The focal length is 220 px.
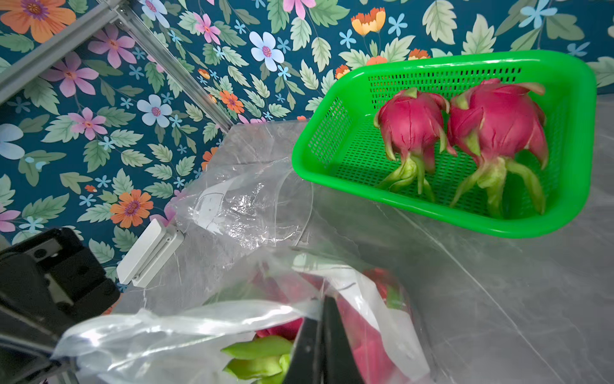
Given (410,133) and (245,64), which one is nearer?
(410,133)

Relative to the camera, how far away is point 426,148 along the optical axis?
13.23 inches

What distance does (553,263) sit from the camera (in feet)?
0.84

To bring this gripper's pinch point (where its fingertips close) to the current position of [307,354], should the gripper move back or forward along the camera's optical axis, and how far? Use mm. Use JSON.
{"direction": "back", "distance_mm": 31}

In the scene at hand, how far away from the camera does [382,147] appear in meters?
0.45

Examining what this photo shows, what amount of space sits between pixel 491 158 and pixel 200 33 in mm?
647

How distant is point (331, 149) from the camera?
18.62 inches

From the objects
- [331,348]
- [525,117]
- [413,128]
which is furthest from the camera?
[413,128]

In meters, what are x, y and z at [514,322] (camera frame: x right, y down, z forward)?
(0.226, 0.146, 0.246)

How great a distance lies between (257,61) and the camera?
1.749 ft

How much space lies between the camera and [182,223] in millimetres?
603

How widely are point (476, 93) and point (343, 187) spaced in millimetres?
215

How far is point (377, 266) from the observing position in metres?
0.34

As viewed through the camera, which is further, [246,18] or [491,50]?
[246,18]

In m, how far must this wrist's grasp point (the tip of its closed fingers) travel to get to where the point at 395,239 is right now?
0.28

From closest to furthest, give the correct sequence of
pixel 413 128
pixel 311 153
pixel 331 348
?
pixel 331 348 → pixel 413 128 → pixel 311 153

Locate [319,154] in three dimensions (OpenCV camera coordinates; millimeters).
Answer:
(6, -63, 449)

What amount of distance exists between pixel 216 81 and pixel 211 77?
0.62 inches

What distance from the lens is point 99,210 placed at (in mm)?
567

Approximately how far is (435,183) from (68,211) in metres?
0.82

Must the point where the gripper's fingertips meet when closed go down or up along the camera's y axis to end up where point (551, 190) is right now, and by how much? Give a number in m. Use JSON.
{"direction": "up", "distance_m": 0.047}

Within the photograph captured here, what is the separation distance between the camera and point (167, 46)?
59.8cm

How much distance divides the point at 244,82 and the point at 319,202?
1.325 ft

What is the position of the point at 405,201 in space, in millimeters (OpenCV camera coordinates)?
(111, 16, 268)

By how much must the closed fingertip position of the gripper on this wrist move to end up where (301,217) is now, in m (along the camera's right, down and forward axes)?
(-0.032, 0.007, 0.348)

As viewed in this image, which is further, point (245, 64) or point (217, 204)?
point (245, 64)

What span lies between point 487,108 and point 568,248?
0.19 meters
